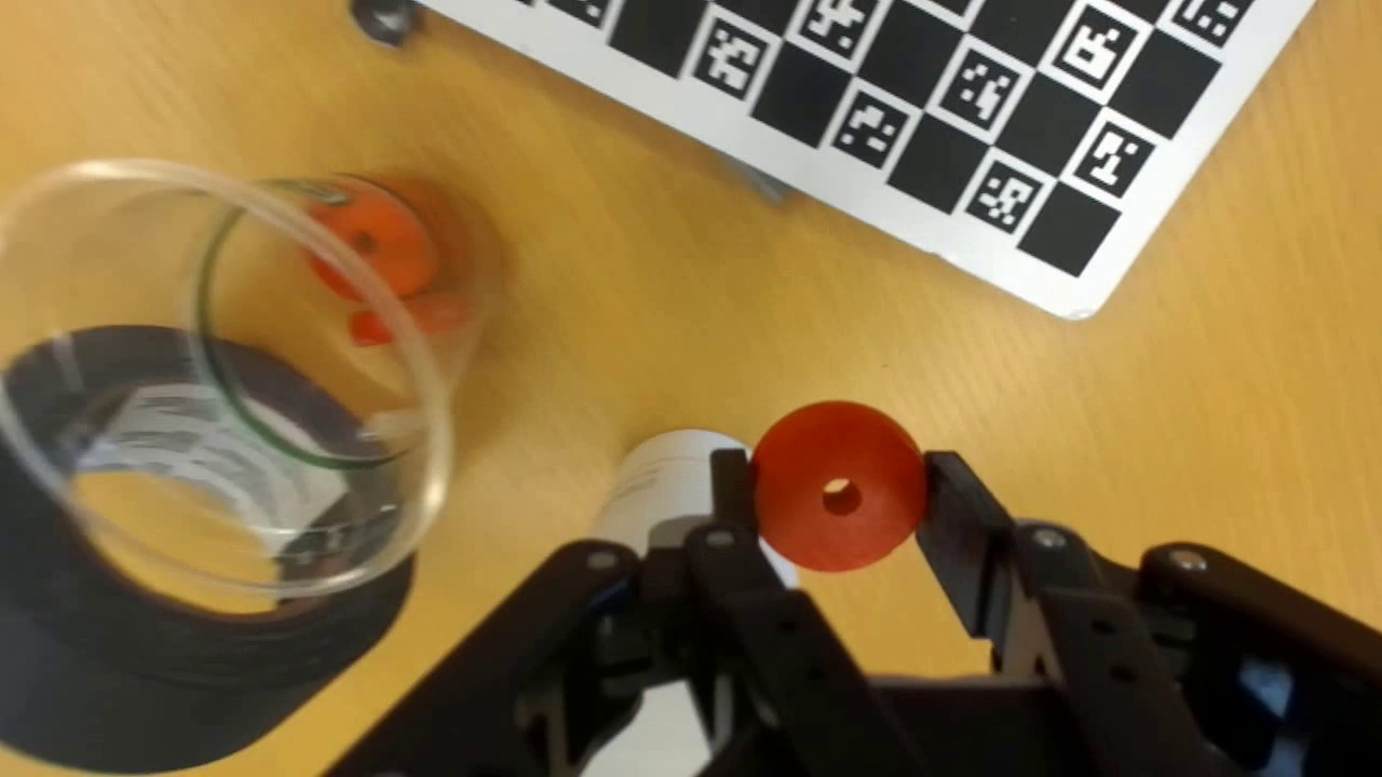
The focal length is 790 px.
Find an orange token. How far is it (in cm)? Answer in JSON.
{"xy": [837, 457], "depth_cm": 15.9}
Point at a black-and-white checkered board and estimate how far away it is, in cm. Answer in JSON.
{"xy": [1000, 125], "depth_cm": 20.4}
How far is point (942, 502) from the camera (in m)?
0.154
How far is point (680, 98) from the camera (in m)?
0.206
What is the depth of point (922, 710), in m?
0.091
